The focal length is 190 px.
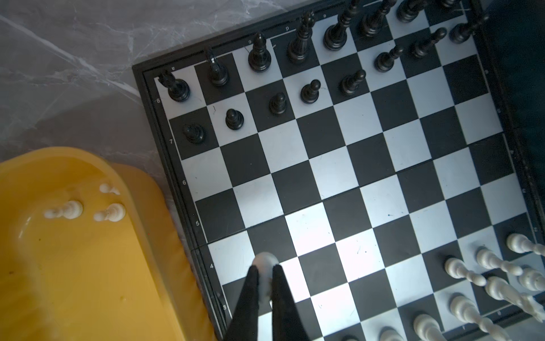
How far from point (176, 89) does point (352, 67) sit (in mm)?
154

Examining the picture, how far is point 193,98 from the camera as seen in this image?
168mm

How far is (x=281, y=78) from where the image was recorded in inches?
6.68

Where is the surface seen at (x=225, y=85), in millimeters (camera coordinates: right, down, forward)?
(-36, -68, 169)

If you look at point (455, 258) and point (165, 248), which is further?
point (455, 258)

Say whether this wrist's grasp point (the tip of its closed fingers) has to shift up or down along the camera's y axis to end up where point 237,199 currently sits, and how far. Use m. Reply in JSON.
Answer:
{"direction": "up", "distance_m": 0.025}

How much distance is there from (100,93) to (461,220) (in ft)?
1.172

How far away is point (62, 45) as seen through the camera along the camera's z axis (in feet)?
0.609

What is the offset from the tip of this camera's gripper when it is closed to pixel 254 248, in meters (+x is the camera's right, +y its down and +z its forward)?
(-0.010, 0.016, 0.074)

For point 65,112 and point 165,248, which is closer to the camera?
point 165,248

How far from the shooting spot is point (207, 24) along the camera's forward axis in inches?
7.45

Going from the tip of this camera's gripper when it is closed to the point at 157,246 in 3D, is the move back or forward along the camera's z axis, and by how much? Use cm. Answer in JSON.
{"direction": "forward", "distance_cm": 3.6}

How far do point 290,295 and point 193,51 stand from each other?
0.604 feet

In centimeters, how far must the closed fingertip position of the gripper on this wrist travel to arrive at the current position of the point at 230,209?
8.1

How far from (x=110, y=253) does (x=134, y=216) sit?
100mm

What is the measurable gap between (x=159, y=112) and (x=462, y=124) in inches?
10.75

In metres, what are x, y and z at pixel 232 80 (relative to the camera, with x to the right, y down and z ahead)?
(-0.030, -0.072, 0.169)

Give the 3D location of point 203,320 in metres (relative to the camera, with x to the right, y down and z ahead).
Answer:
(-0.052, 0.117, 0.156)

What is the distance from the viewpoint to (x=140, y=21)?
0.188m

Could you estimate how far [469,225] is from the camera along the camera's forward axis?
0.173 m

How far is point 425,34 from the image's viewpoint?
0.572ft

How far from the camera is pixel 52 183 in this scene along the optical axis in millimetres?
161

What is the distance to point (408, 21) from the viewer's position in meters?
0.173

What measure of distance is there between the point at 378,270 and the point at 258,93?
18.2 cm

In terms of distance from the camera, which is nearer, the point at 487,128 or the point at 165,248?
the point at 165,248
